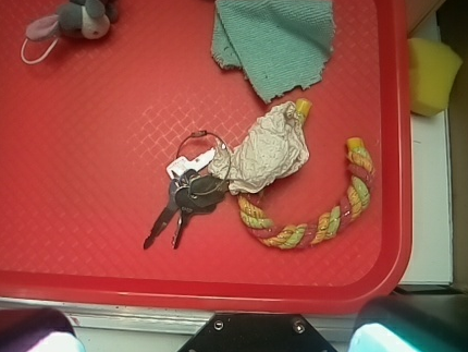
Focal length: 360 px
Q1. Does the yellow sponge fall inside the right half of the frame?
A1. yes

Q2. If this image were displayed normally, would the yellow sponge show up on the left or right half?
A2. right

